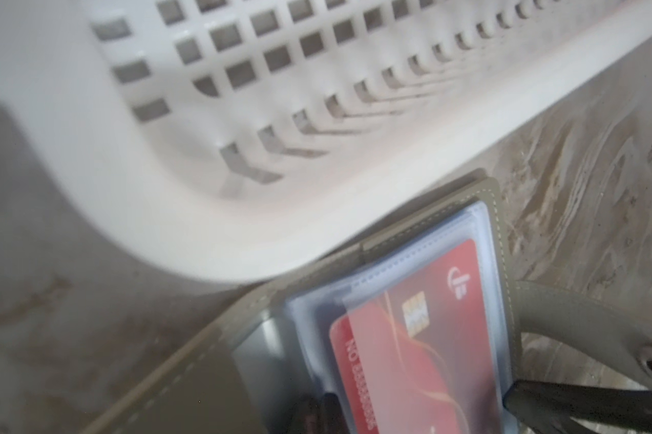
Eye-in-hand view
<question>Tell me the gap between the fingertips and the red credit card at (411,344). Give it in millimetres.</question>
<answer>approx 31 mm</answer>
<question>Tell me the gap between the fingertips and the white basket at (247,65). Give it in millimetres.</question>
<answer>approx 86 mm</answer>
